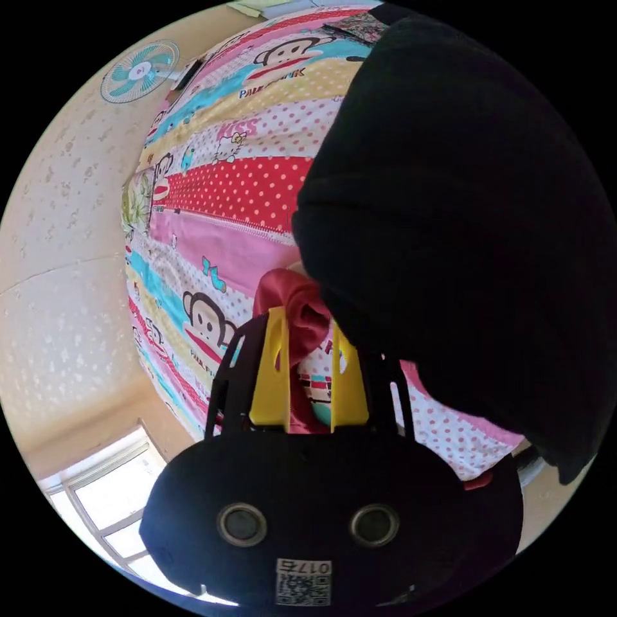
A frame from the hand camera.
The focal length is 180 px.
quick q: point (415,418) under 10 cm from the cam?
No.
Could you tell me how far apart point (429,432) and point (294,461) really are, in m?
~0.231 m
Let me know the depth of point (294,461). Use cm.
About 4.2 cm.
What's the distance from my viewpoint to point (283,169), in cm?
Looks like 17.9 cm.
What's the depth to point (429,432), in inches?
Estimated at 6.7 in.
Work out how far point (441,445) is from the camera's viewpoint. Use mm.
I'd estimate 161 mm.
